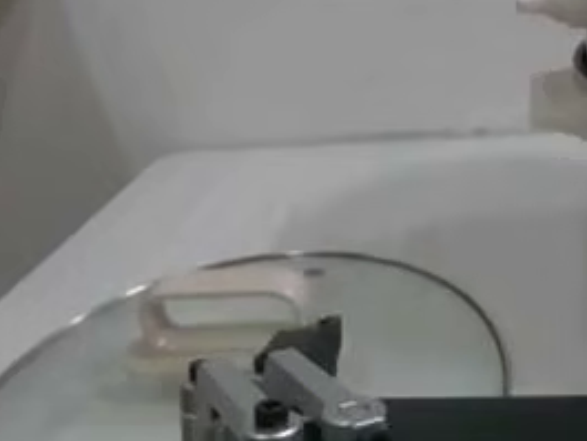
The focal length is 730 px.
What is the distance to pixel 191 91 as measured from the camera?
2.516 ft

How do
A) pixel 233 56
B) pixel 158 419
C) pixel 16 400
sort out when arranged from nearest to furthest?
1. pixel 158 419
2. pixel 16 400
3. pixel 233 56

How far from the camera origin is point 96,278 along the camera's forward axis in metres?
0.57

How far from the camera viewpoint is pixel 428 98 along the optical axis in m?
0.71

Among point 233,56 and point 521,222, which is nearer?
point 521,222

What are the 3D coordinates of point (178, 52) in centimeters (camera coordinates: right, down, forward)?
(-11.1, -16.8, 75.1)

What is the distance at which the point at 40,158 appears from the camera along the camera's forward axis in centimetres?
84.1

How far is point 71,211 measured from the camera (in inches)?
33.93

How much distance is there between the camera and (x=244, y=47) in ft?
2.40

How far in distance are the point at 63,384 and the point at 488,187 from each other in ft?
1.13

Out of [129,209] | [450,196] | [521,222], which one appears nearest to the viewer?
[521,222]

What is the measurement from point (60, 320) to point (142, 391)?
112mm

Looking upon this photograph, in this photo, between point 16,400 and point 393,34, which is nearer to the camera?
point 16,400

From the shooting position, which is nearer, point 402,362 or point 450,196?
point 402,362

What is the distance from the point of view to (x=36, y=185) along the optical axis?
856 mm

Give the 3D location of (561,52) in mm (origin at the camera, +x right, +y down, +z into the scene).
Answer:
(255, -160, 655)

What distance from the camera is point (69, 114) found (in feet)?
2.66

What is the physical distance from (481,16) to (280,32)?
197mm

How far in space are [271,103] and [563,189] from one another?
31.5 centimetres

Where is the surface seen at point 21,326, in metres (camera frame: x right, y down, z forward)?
(-0.169, 0.066, 0.519)

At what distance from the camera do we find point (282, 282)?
37.6 cm

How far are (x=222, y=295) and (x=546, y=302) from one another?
0.20 m

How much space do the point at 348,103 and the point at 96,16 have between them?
0.26 m
